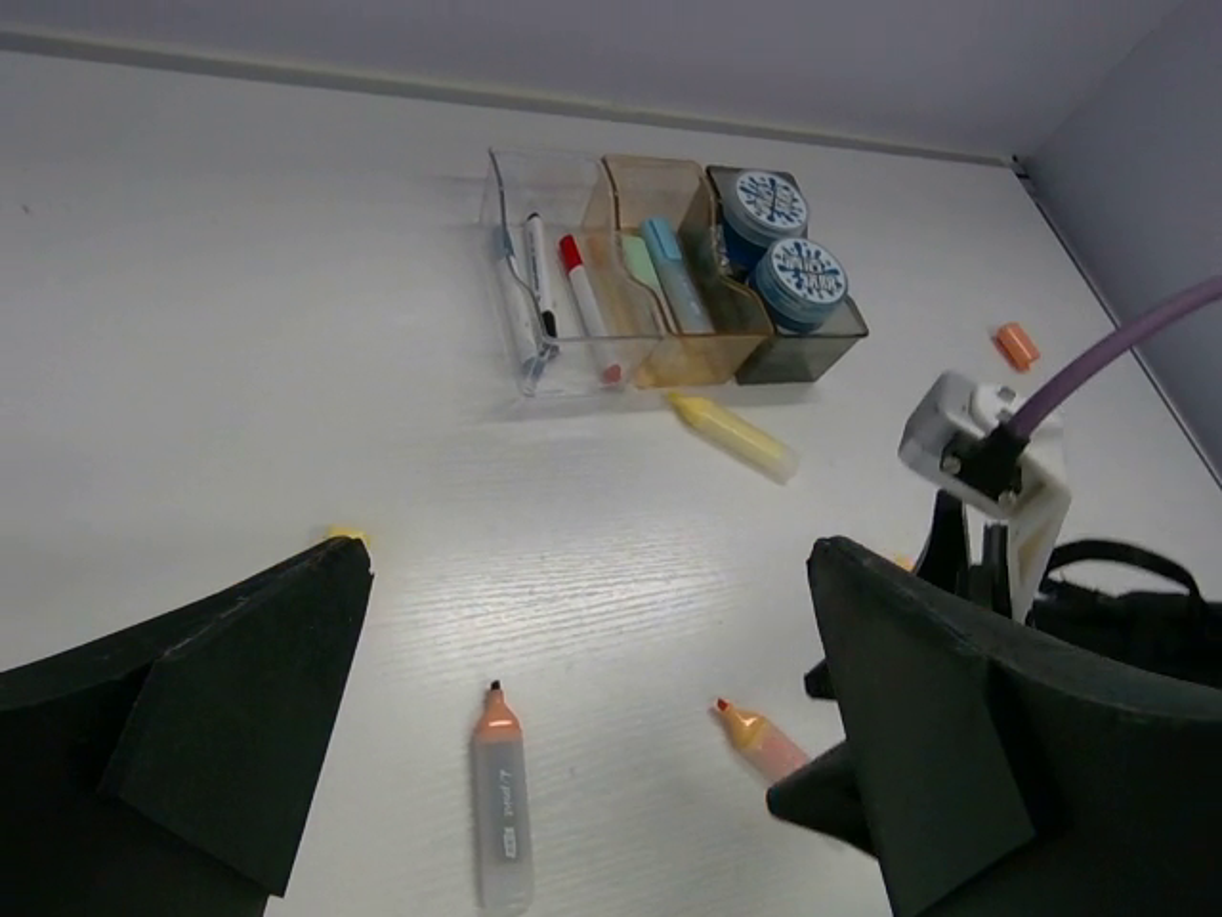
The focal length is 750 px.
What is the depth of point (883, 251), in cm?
69.0
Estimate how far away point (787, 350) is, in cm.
51.8
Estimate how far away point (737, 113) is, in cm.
73.5
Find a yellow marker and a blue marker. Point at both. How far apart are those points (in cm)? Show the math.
Yellow marker: pixel (718, 425), depth ≈ 50.8 cm
Blue marker: pixel (690, 314), depth ≈ 54.3 cm
Offset in the image plane ≈ 8.4 cm
Depth offset = 54.3 − 50.8 = 3.5 cm
Total distance = √(offset in the image plane² + depth offset²) = √(8.4² + 3.5²) = 9.1 cm
